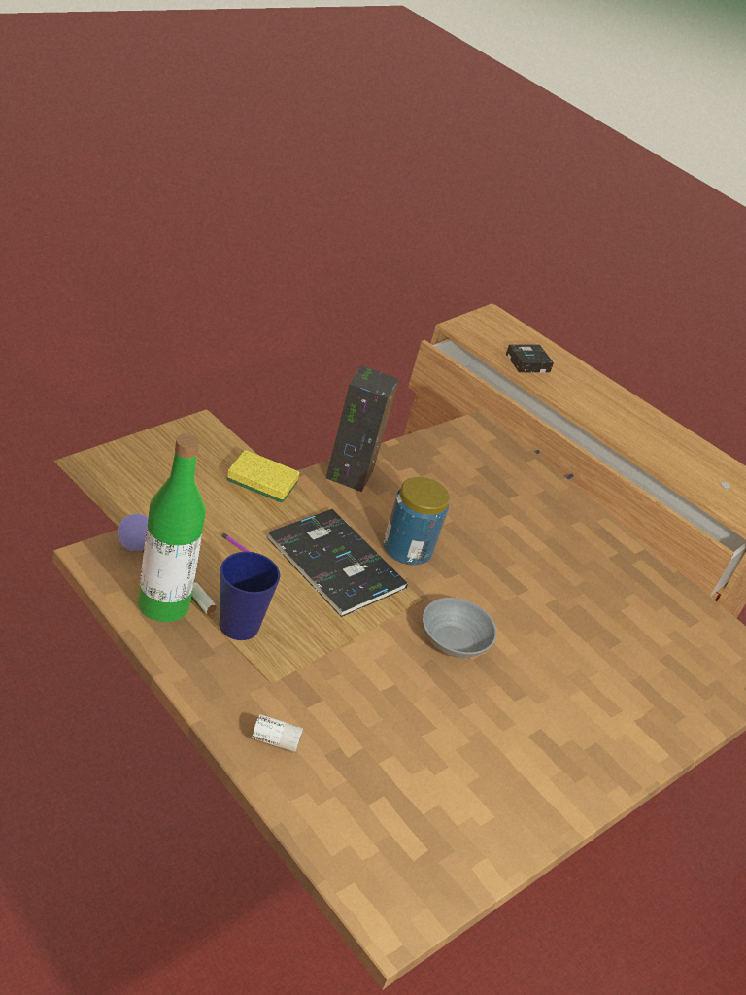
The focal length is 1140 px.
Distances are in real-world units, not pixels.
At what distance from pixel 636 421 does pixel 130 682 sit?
1.299 m

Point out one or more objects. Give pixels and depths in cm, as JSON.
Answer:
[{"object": "battery", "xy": [277, 733], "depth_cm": 149.1}, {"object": "book", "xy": [337, 562], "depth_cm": 179.4}]

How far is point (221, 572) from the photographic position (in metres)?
1.580

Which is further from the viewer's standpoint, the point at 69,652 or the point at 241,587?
the point at 69,652

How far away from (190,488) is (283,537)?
0.323 metres

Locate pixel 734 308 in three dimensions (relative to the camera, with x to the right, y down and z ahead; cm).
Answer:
(155.6, -81.2, 489.2)

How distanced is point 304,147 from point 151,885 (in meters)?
3.787

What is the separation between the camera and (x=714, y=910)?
249.9 cm

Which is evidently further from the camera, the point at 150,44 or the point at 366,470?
the point at 150,44

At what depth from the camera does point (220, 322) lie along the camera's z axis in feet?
12.809

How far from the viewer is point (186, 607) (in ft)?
5.399

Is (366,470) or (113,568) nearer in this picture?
(113,568)

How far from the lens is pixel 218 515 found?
183.5cm

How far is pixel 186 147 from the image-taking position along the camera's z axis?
4.924 meters

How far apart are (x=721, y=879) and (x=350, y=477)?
136.4 cm

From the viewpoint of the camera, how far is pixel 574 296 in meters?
4.642

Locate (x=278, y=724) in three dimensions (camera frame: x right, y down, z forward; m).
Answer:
(-0.125, 0.299, 1.498)

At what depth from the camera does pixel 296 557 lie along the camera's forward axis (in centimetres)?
178.2
